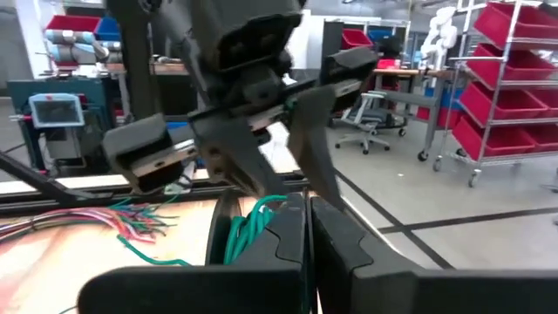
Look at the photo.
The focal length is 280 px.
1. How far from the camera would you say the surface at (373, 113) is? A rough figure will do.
3.5 m
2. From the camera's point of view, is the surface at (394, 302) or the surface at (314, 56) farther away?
the surface at (314, 56)
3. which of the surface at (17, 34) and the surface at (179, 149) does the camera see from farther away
the surface at (17, 34)
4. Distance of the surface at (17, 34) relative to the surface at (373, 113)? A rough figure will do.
4.6 m
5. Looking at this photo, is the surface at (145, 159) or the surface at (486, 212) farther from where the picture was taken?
the surface at (486, 212)
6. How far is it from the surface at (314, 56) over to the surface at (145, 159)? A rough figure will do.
5.0 m
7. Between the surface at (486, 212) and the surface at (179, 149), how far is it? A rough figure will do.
2.6 m
